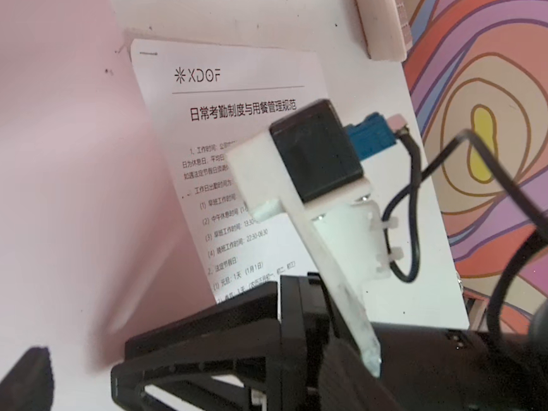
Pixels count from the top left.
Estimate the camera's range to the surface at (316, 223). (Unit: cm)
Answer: About 17.3 centimeters
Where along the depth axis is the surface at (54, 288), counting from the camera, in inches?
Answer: About 7.8 inches
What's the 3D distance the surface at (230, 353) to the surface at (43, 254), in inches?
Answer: About 3.9 inches
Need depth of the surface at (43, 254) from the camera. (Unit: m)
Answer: About 0.194 meters
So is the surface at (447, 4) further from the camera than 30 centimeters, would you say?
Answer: Yes
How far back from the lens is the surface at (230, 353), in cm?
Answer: About 17.4 centimeters
